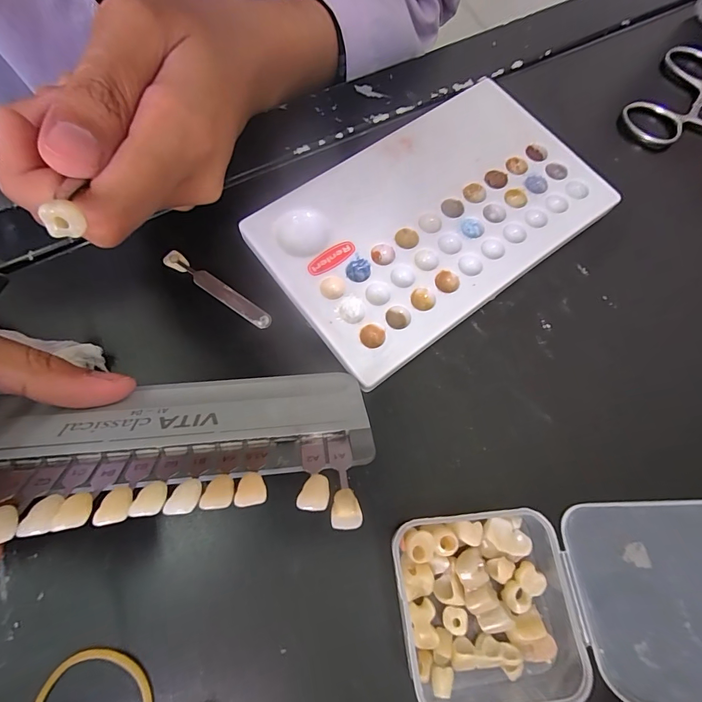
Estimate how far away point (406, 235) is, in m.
0.176
